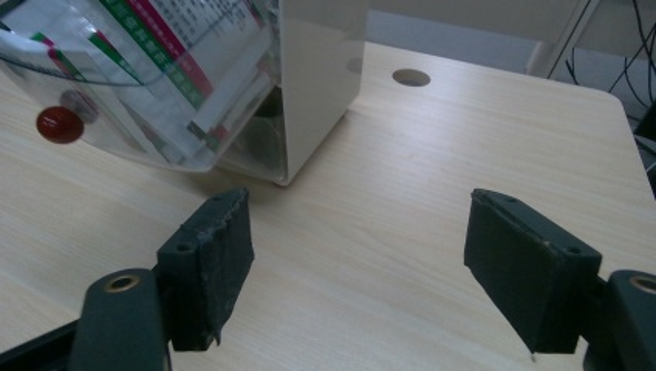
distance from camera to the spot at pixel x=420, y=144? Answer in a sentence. The distance from the camera to the spot at pixel x=420, y=144 is 0.336 meters.
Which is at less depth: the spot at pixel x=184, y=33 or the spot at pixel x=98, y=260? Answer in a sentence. Measured from the camera, the closer of the spot at pixel x=184, y=33 and the spot at pixel x=98, y=260 is the spot at pixel x=184, y=33.
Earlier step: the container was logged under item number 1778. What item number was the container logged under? 1778
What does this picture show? A robot gripper's two dark jaws are open over a light wooden table, with a clear and white container holding printed packets nearby.
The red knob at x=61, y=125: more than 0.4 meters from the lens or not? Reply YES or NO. NO
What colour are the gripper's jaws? Black or very dark green
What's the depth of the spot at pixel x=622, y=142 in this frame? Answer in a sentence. Measured from the camera, the spot at pixel x=622, y=142 is 0.350 meters away.
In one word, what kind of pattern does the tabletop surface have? Woodgrain
